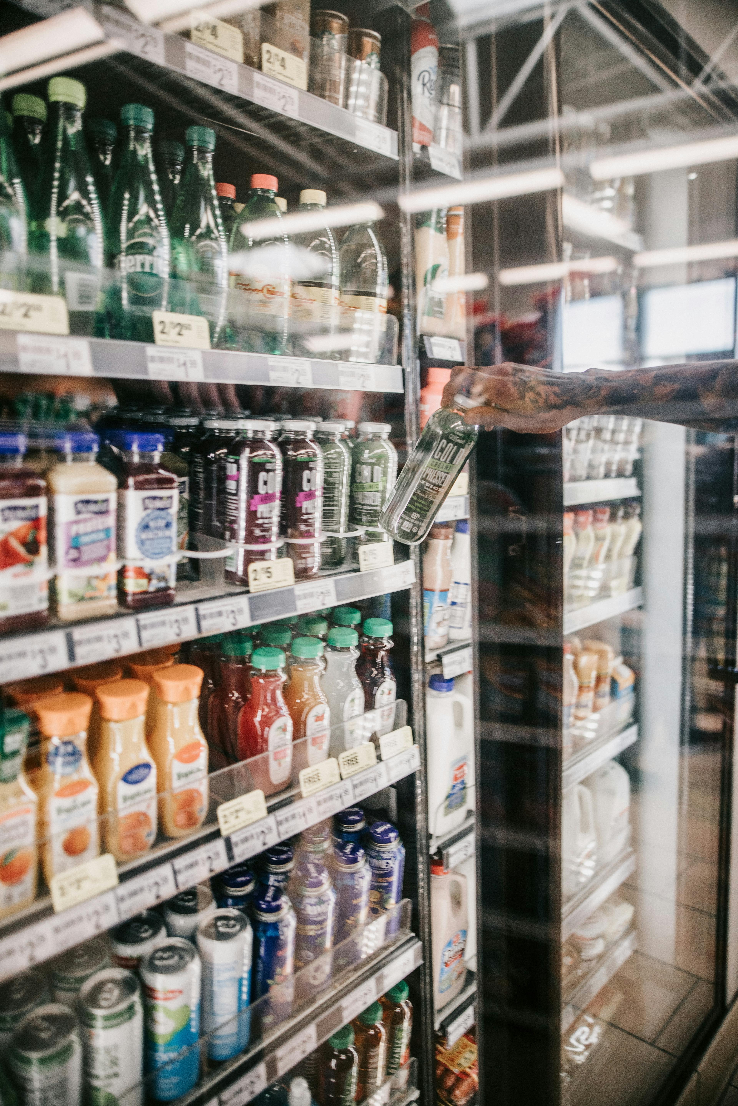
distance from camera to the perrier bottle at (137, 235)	88.8 centimetres
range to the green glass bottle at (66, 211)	84.3 centimetres
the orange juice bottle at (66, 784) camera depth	82.0 centimetres
